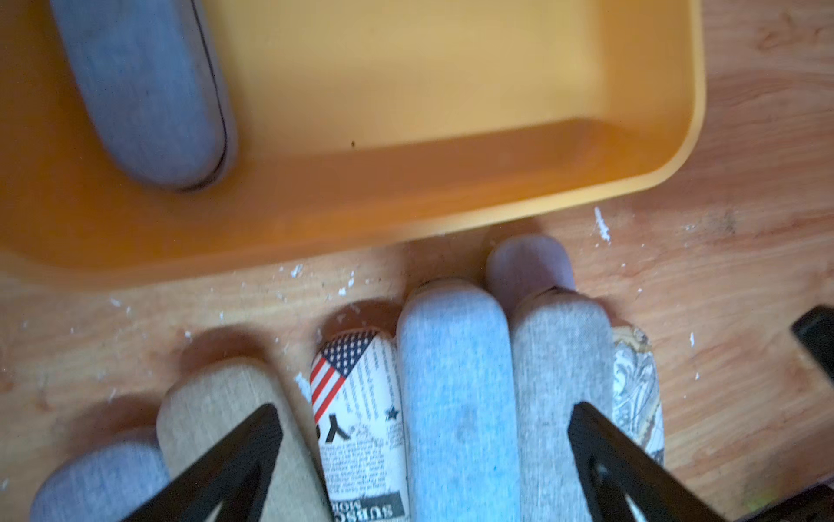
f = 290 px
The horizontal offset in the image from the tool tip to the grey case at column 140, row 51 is 5.3 inches left.
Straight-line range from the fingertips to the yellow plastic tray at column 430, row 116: 7.0 inches.
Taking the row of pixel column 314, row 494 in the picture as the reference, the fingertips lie above it.
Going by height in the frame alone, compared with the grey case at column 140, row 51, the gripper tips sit lower.
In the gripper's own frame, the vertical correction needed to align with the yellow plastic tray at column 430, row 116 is 3.0 inches up.
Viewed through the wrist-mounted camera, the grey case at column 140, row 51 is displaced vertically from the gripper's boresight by 4.2 inches up.
